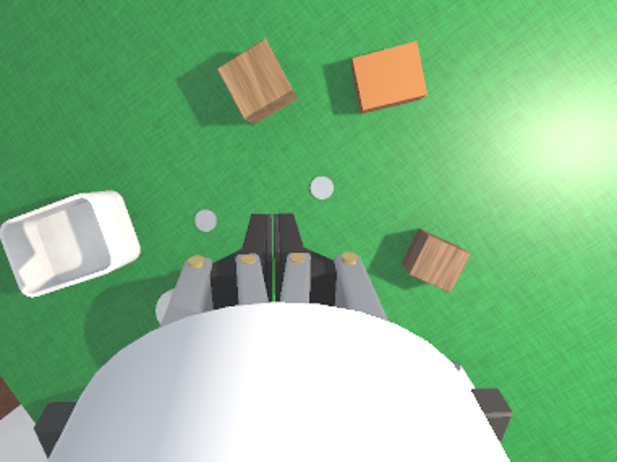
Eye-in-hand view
### So is the coin at x=206, y=221 left of the fingers, or right of them?
That's left.

### Are my fingertips within 0.2 m of the tray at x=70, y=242? True or false?
false

### How far forward along the tool axis does the coin at x=321, y=187 sit relative to the gripper's fingertips?
0.178 m along the approach axis.

### Are the gripper and the coin at x=321, y=187 aligned to within 0.03 m? True or false?
false

### Tell me the end-effector-frame translation to the cube at x=434, y=260.
You'd move 0.127 m right, 0.091 m down and 0.115 m forward.

### how should the end effector move to reach the block at x=256, y=83, relative to itself
Roughly 0.010 m left, 0.034 m up and 0.175 m forward.

### How far do the fingertips need to slide left or right to match up with the block at x=389, y=78?
Just about 0.093 m right.

### In which direction and by how much should the end effector translate sideways to align with pixel x=156, y=86?
Looks like 0.105 m left.

